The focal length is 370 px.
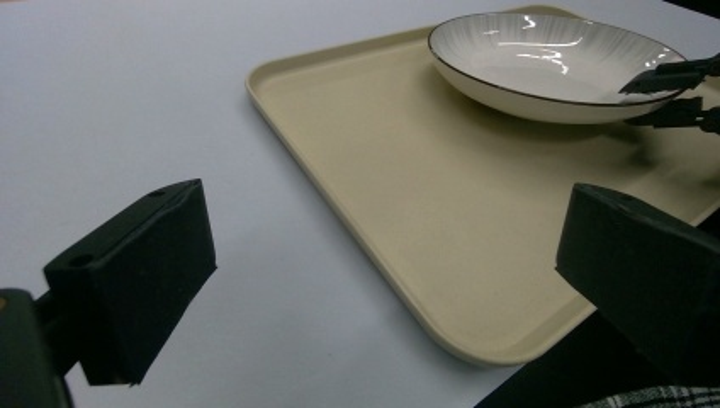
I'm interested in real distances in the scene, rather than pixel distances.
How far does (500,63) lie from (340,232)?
0.233 meters

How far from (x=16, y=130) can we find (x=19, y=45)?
123 mm

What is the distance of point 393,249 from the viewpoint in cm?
19.4

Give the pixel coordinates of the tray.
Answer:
(408,204)

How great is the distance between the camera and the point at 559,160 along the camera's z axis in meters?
0.256

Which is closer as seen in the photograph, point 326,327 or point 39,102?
point 326,327

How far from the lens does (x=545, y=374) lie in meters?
0.158

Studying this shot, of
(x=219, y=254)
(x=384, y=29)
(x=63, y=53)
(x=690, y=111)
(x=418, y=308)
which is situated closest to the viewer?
(x=418, y=308)

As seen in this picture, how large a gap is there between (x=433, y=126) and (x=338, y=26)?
180 millimetres

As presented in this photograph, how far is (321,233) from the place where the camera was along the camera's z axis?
0.652ft

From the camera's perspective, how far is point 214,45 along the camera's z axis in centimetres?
32.8

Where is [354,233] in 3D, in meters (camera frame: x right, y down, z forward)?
(-0.003, 0.015, 0.190)

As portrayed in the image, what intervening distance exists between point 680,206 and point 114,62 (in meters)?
0.425

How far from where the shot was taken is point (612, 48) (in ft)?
0.996

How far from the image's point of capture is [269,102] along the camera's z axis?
27.1cm

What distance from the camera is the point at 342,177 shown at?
0.226 metres

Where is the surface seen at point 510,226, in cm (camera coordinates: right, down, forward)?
(8.6, 1.3, 21.1)

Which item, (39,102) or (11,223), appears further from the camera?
(39,102)
